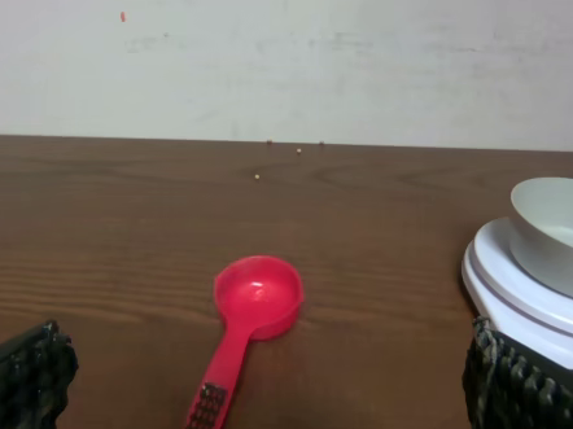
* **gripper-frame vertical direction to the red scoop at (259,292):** Down
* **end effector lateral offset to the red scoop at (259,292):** Left by 1.0 centimeters
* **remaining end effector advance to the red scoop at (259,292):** 19.3 centimeters
